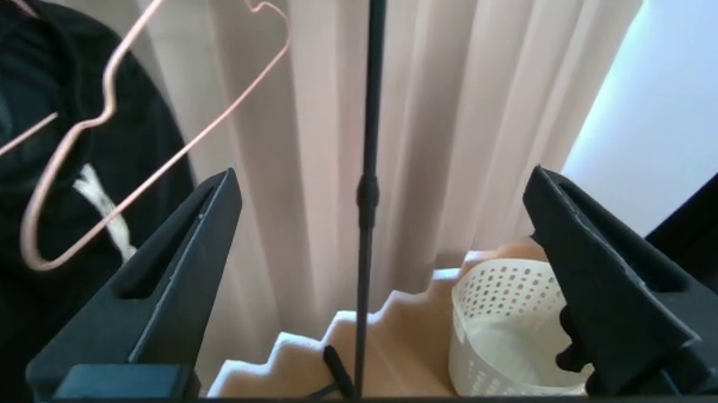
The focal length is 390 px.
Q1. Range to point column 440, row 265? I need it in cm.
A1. About 140.2 cm.

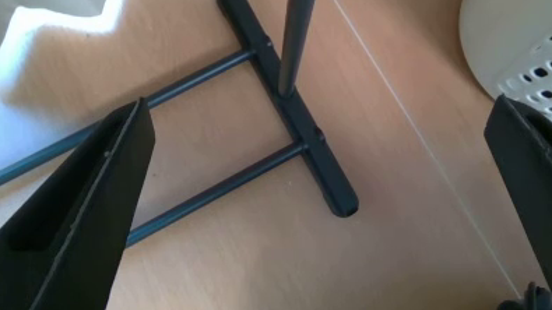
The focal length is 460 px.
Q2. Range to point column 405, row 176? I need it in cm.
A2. About 68.5 cm.

